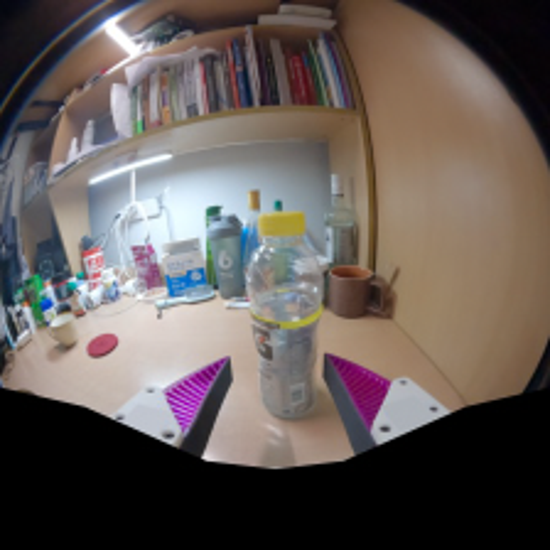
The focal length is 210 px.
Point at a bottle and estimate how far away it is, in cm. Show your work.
Location: (288, 303)
Edges: (251, 314), (320, 314)
Size in pixels = 320 − 251 = 69 px
Actual size ≈ 6.2 cm
Distance = focal length × actual size ÷ size in pixels = 210 × 6.2 ÷ 69 = 18.9 cm
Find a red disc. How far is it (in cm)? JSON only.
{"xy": [104, 344], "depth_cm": 33.8}
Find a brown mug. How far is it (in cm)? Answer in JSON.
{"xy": [354, 290], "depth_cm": 42.9}
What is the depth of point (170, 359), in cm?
33.2
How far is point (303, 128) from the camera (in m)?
0.505
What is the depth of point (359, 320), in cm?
44.1
